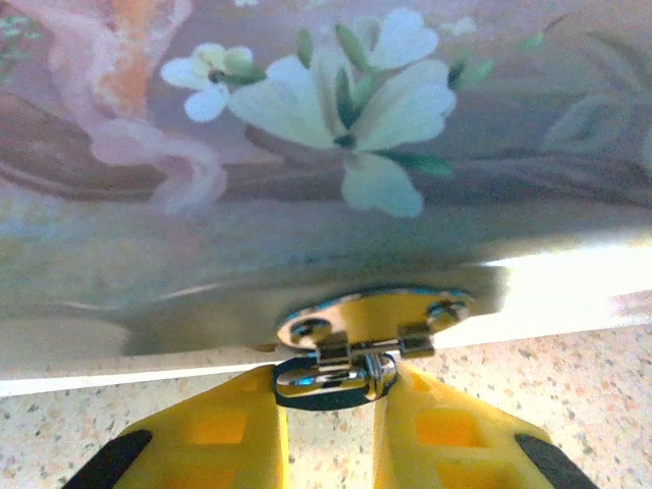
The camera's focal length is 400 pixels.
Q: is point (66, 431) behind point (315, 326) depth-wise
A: Yes.
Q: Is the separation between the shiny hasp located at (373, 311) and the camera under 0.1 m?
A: Yes.
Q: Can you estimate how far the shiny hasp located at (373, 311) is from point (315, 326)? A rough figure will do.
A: Straight line: 0.01 m.
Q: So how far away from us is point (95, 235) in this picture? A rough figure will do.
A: Point (95, 235) sits about 0.05 m away.
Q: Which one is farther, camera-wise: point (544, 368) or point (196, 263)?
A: Point (544, 368), I'd say.
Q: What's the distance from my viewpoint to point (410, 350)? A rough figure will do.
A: Estimated at 0.07 m.
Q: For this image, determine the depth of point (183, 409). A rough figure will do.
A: Estimated at 0.07 m.
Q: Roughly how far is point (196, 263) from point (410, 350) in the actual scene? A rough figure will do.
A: Looks like 0.04 m.
